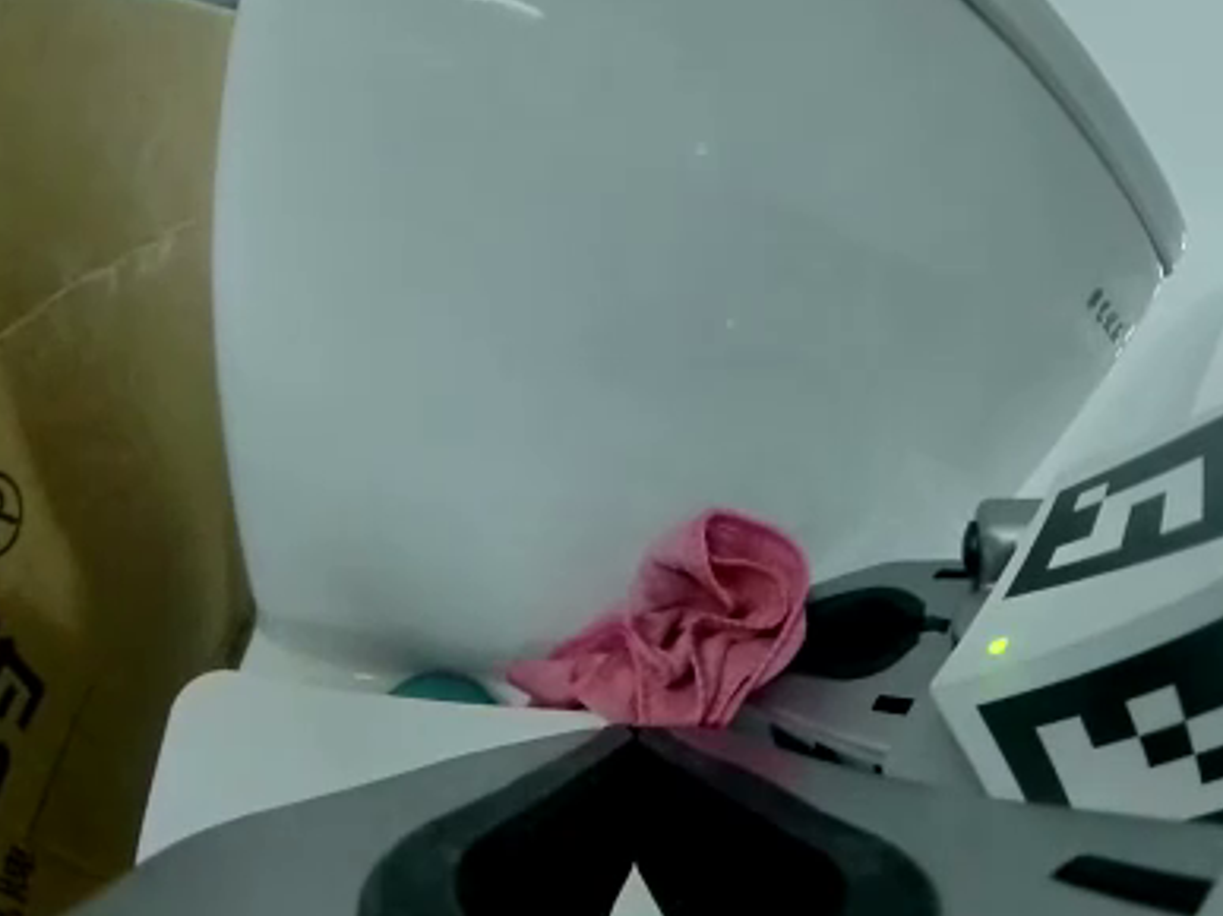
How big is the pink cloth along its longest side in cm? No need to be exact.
It measures roughly 9 cm.
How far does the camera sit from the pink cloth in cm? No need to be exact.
It's roughly 16 cm from the lens.
